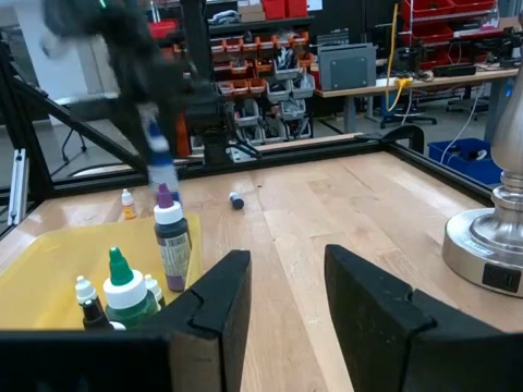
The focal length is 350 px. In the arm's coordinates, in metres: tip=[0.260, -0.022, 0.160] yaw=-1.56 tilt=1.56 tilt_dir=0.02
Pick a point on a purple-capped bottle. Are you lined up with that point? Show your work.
Purple-capped bottle: pixel (171, 239)
Where the gripper would land if it went straight down: below the picture
Error right in the picture ~ -0.108 m
Error up in the picture ~ 0.220 m
Picture right, in the arm's axes = (cos(yaw), sin(yaw)) = (cos(-1.56), sin(-1.56)) = (0.011, -1.000)
Picture up, in the arm's axes = (-sin(yaw), cos(yaw)) = (1.000, 0.011)
Move = error right * picture right + error up * picture up = -0.108 * (0.011, -1.000) + 0.220 * (1.000, 0.011) = (0.219, 0.110) m
Goal = tip + move = (0.260, -0.022) + (0.219, 0.110) = (0.479, 0.088) m
Length of the move = sqrt(0.219**2 + 0.110**2) = 0.245 m
Lined up (within 0.02 m)? 0.245 >= 0.02, so no
